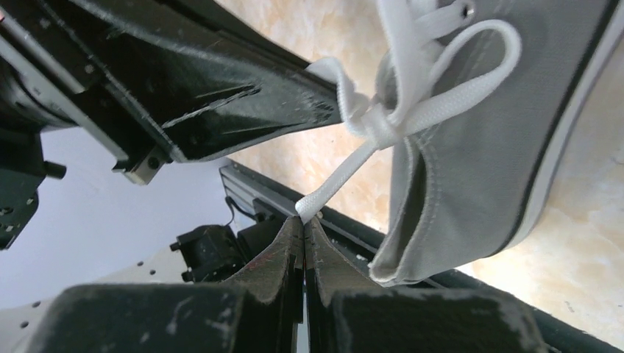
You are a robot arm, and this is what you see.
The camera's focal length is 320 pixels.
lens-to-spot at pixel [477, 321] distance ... 0.031 metres.
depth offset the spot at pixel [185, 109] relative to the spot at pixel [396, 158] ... -0.023 metres.
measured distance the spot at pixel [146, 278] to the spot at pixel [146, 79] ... 0.308 metres.
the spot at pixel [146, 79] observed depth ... 0.132 metres.
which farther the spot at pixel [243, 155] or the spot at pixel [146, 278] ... The spot at pixel [243, 155].
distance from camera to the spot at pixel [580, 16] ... 0.098 metres.
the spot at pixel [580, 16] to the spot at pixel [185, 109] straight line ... 0.146 metres.
